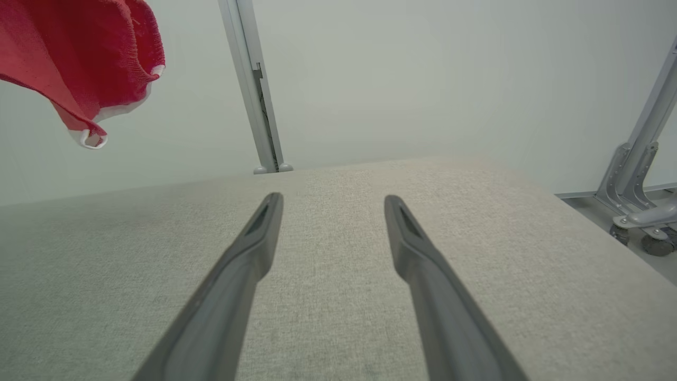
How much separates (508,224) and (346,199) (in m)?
0.175

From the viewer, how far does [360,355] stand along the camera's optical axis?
0.543ft

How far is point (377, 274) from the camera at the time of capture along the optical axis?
21.7 cm

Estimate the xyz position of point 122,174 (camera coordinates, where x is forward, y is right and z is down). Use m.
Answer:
(0.681, -0.581, -0.037)

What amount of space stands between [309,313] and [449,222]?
167mm

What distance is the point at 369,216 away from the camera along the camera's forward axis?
0.284 metres

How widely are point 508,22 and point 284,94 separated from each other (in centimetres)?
52.1

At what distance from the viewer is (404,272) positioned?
0.270ft

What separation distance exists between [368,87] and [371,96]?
0.073 ft

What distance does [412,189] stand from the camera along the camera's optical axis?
0.325 meters

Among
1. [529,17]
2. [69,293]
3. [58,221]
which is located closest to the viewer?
[69,293]

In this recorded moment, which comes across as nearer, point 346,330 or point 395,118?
point 346,330

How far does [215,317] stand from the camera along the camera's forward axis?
58 millimetres

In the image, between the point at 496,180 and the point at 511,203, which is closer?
the point at 511,203

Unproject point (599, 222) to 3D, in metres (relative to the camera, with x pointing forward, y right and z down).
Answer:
(0.664, 0.708, 0.093)

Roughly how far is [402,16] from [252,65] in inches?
13.45

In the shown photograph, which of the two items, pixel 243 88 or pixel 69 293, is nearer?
pixel 69 293

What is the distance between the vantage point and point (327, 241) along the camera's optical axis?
10.00 inches

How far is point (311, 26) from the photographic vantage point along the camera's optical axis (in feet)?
1.762

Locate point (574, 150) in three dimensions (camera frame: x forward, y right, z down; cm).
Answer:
(69.8, 66.5, -10.7)

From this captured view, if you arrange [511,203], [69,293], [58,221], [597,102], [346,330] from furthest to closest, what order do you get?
[597,102] > [58,221] > [511,203] > [69,293] > [346,330]

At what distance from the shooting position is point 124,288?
0.221 m

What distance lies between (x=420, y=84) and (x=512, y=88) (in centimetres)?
23.1
